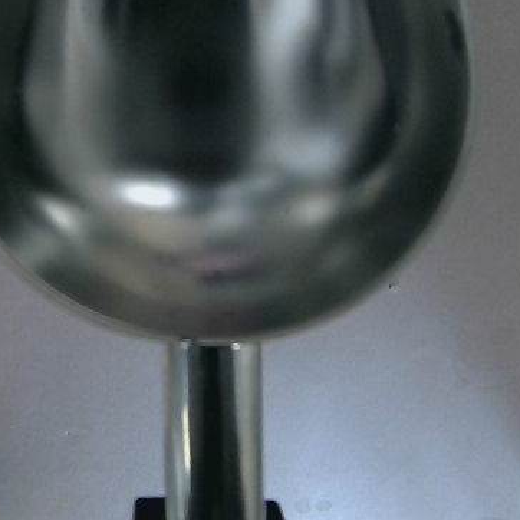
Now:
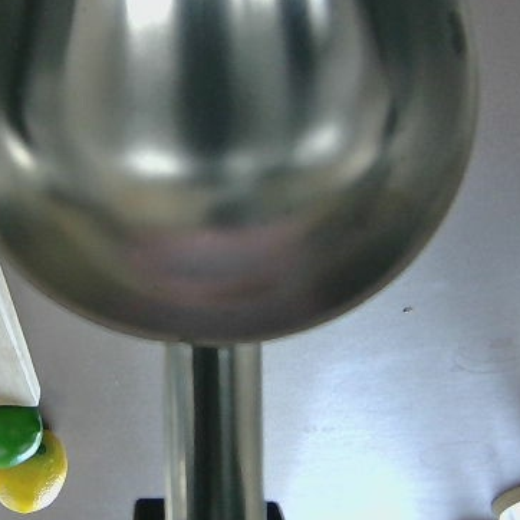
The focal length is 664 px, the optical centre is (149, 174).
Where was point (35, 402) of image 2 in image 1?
out of view
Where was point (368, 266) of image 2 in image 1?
on the gripper
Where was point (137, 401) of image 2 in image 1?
[91, 465]
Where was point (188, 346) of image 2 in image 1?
on the gripper
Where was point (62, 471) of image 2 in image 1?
out of view
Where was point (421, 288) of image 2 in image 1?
hidden
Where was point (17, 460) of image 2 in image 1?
out of view
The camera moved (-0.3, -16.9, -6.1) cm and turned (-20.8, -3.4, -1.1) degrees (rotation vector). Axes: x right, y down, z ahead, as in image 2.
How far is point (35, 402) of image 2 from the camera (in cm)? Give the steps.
In image 1: out of view, so can't triangulate
Depth by eye ≈ 53.7 cm
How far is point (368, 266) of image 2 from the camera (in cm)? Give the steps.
In image 1: it moves with the camera, so can't triangulate
Depth by eye ≈ 12.7 cm
